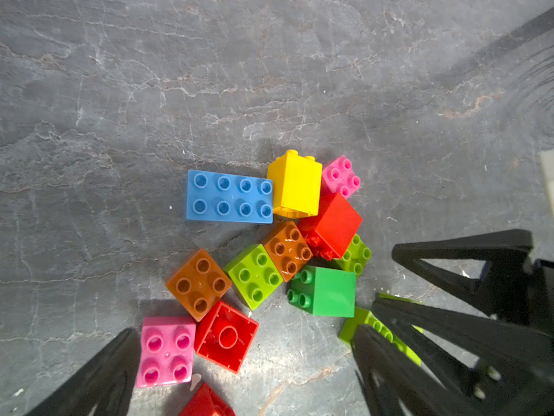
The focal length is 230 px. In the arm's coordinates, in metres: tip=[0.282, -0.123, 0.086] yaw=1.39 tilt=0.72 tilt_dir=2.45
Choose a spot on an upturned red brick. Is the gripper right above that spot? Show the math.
Upturned red brick: at (226, 336)
Going straight down, the gripper lands at: (207, 306)
Error right in the picture ≈ 0.013 m
Error up in the picture ≈ -0.019 m
Picture right, in the arm's axes = (cos(yaw), sin(yaw)) = (cos(1.39), sin(1.39)) = (0.180, 0.984)
Picture up, in the arm's axes = (-sin(yaw), cos(yaw)) = (-0.984, 0.180)
Move = error right × picture right + error up × picture up = 0.013 × (0.180, 0.984) + (-0.019) × (-0.984, 0.180) = (0.021, 0.009) m
New position = tip + move = (0.282, -0.123) + (0.021, 0.009) = (0.303, -0.114) m
Length of the move = √(0.021² + 0.009²) = 0.023 m
Lined up (within 0.02 m)? 0.023 ≥ 0.02, so no
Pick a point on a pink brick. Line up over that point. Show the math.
Pink brick: at (165, 351)
Going straight down, the gripper lands at: (207, 306)
Error right in the picture ≈ -0.025 m
Error up in the picture ≈ -0.022 m
Picture right, in the arm's axes = (cos(yaw), sin(yaw)) = (cos(1.39), sin(1.39)) = (0.180, 0.984)
Picture up, in the arm's axes = (-sin(yaw), cos(yaw)) = (-0.984, 0.180)
Move = error right × picture right + error up × picture up = -0.025 × (0.180, 0.984) + (-0.022) × (-0.984, 0.180) = (0.017, -0.029) m
New position = tip + move = (0.282, -0.123) + (0.017, -0.029) = (0.299, -0.152) m
Length of the move = √(0.017² + (-0.029)²) = 0.034 m
Already lined up (within 0.02 m)? 0.034 ≥ 0.02, so no
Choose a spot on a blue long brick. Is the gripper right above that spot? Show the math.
Blue long brick: at (229, 196)
Going straight down, the gripper lands at: (207, 306)
Error right in the picture ≈ 0.014 m
Error up in the picture ≈ 0.068 m
Picture right, in the arm's axes = (cos(yaw), sin(yaw)) = (cos(1.39), sin(1.39)) = (0.180, 0.984)
Picture up, in the arm's axes = (-sin(yaw), cos(yaw)) = (-0.984, 0.180)
Move = error right × picture right + error up × picture up = 0.014 × (0.180, 0.984) + 0.068 × (-0.984, 0.180) = (-0.064, 0.026) m
New position = tip + move = (0.282, -0.123) + (-0.064, 0.026) = (0.218, -0.097) m
Length of the move = √((-0.064)² + 0.026²) = 0.069 m
Lined up (within 0.02 m)? 0.069 ≥ 0.02, so no
